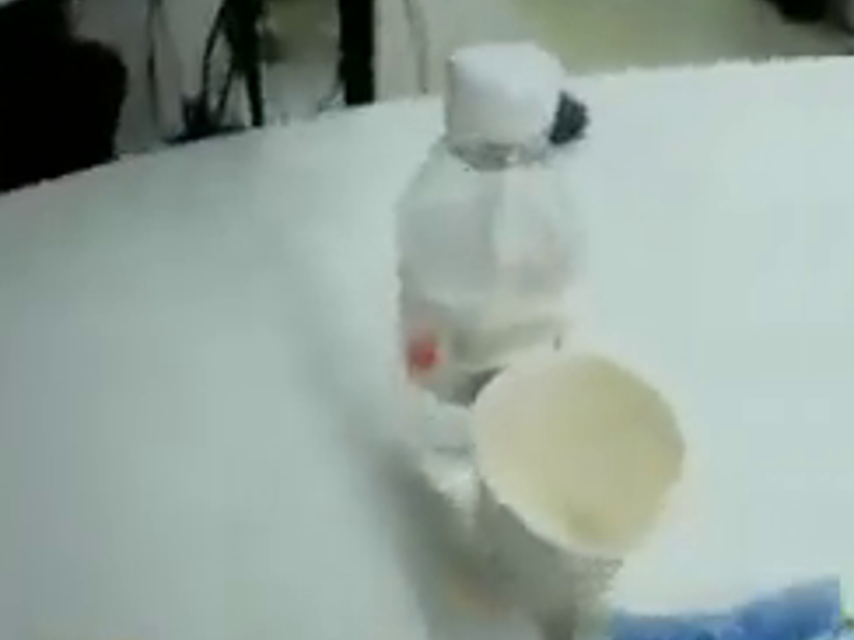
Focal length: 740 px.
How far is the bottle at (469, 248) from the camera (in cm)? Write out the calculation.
Real span: about 5.5 cm
Edges: (400, 248), (579, 248)
Apparent span = 579 - 400 = 179 px
Depth = focal length * real span / apparent span = 740 * 5.5 / 179 = 22.7 cm
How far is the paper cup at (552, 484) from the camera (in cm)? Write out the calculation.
Real span: about 5.9 cm
Edges: (477, 484), (673, 484)
Apparent span = 673 - 477 = 196 px
Depth = focal length * real span / apparent span = 740 * 5.9 / 196 = 22.3 cm
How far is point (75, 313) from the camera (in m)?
0.36
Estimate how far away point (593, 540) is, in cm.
20.6
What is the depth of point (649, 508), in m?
0.21
